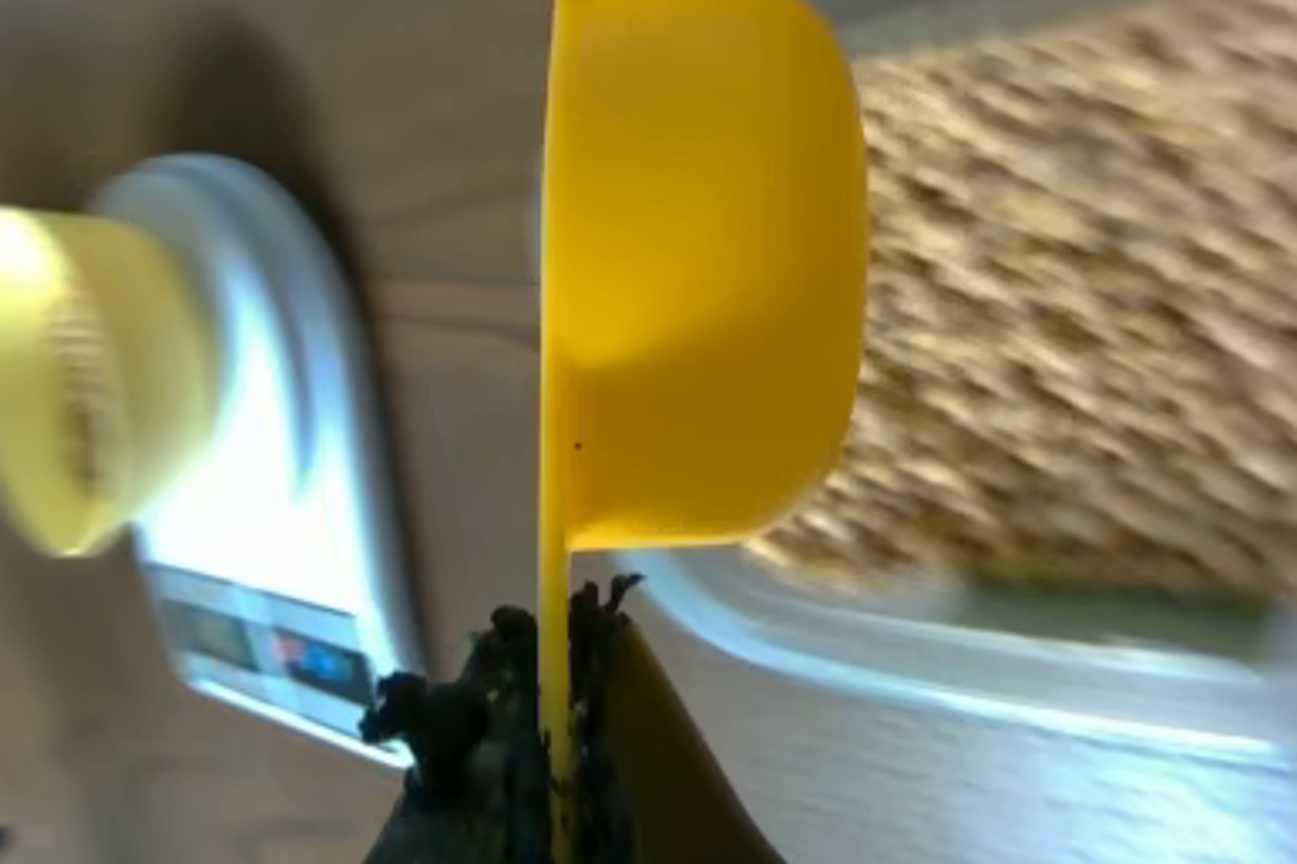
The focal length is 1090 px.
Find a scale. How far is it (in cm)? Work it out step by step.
Pixel: (260, 536)
Edge pixels: (202, 155), (300, 732)
Span in the image = sqrt((300 - 202)^2 + (732 - 155)^2) = 585 px
Real span ≈ 22.0 cm
Depth = focal length * real span / span in the image = 1090 * 22.0 / 585 = 41.0 cm
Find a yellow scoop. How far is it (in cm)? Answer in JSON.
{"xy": [703, 166], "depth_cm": 10.3}
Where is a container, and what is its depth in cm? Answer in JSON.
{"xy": [1285, 687], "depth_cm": 14.7}
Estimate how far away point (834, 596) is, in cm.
19.4
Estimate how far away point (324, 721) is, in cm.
40.5
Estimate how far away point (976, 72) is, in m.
0.183
